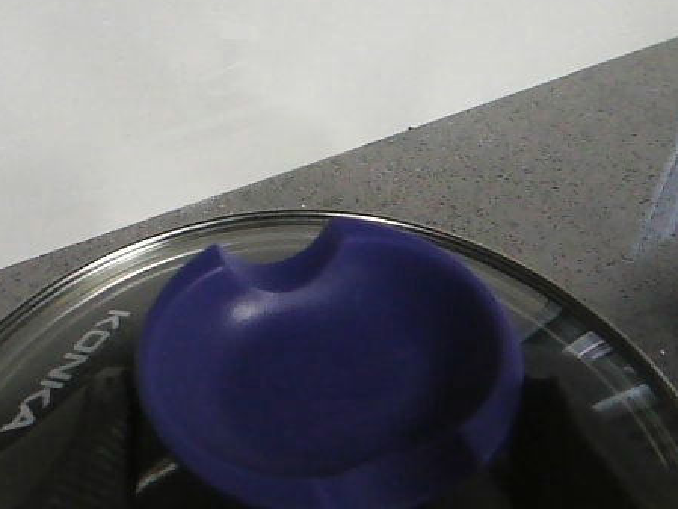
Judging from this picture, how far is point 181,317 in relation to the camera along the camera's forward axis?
0.126 metres

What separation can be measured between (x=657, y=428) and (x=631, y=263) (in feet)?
0.917

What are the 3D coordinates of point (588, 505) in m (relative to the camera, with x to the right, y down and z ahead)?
(0.030, 0.030, 0.091)

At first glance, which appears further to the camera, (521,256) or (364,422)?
(521,256)

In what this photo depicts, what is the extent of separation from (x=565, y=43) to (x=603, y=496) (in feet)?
1.752

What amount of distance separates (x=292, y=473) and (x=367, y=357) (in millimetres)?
26

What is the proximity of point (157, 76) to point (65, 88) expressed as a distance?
0.153 feet

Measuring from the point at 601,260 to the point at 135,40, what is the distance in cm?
28.7

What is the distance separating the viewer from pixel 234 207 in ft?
1.474

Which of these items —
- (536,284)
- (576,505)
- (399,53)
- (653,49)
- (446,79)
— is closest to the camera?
(576,505)

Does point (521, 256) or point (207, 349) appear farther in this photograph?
point (521, 256)

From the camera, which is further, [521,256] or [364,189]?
[364,189]

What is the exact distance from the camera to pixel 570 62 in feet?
1.923

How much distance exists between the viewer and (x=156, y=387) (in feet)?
0.369

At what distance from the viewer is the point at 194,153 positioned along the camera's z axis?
1.387ft

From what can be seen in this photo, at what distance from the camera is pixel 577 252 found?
0.443 meters

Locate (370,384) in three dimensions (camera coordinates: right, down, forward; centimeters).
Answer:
(0.5, 2.2, 12.8)

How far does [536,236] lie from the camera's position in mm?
452

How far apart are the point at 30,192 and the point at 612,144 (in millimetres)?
384

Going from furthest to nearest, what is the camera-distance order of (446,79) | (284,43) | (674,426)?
1. (446,79)
2. (284,43)
3. (674,426)

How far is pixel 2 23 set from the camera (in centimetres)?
31.8

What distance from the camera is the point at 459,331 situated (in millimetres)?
131

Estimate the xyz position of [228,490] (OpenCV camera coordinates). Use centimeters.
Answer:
(-1.5, 3.2, 10.2)
